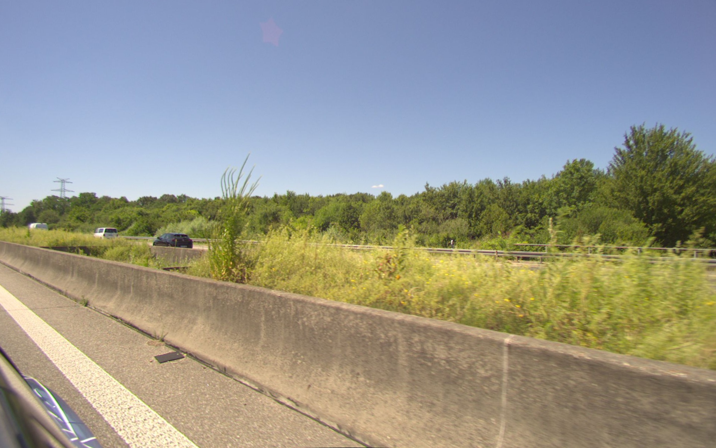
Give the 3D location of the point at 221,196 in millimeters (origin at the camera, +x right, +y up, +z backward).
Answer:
(-1614, 317, -4580)

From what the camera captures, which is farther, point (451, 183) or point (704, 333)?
point (451, 183)

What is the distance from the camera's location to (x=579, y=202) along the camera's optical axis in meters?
35.9

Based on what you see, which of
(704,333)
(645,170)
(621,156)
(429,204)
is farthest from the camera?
(429,204)

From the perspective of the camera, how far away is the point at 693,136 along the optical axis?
3147 centimetres

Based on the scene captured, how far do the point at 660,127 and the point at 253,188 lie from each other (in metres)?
40.2

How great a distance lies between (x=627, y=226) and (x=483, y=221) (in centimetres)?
2063

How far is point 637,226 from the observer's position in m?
22.5

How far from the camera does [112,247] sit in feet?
46.8

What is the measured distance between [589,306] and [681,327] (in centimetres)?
50

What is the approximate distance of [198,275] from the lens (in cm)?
1104

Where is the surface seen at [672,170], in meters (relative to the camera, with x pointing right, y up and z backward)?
(25.85, 4.11, -30.04)

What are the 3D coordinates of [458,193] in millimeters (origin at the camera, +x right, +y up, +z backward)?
(13660, 3645, -47935)

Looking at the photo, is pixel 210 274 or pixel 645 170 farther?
pixel 645 170

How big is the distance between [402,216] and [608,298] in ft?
158

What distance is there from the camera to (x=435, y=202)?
4668 centimetres

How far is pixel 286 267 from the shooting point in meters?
8.82

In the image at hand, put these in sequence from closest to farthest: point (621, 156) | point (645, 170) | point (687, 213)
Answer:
point (687, 213) < point (645, 170) < point (621, 156)

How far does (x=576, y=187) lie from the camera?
120ft

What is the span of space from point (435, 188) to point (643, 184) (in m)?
21.4

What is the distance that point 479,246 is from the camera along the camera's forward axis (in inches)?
166

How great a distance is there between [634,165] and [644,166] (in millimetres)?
759

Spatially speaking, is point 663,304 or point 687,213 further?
point 687,213
